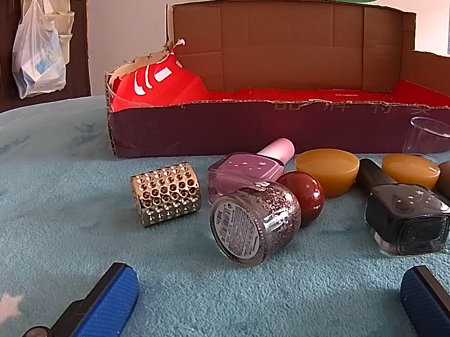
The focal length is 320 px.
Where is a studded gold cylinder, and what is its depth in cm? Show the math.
Pixel: (165, 194)
Opposite edges: (159, 168), (174, 218)
Size in pixels = √((174 - 159)² + (218 - 168)²) = 52 px
Real size ≈ 2.5 cm
Depth = focal length · real size / size in pixels = 320 · 2.5 / 52 = 15.4 cm
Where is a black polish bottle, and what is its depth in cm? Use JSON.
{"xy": [408, 220], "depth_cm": 12.0}
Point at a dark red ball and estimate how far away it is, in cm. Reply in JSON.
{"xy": [303, 192], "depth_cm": 14.3}
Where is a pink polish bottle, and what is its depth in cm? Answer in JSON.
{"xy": [245, 173], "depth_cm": 16.3}
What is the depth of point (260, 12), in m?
0.408
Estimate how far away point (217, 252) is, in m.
0.129
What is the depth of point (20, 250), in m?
0.116
